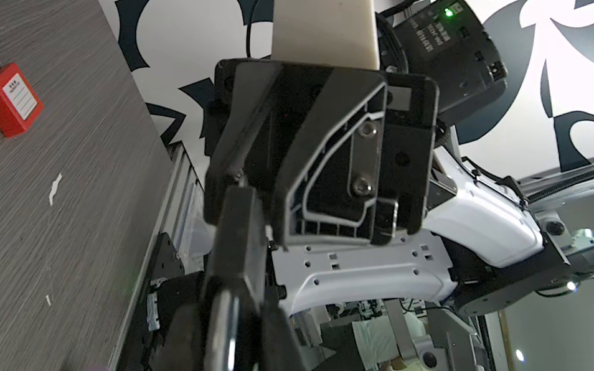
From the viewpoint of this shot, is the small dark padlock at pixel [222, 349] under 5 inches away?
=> yes
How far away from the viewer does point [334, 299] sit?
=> 18.8 inches
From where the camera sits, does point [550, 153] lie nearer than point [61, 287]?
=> no
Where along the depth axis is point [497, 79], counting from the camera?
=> 9.4 inches
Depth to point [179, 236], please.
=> 24.9 inches
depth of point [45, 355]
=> 12.6 inches
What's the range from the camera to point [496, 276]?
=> 18.9 inches
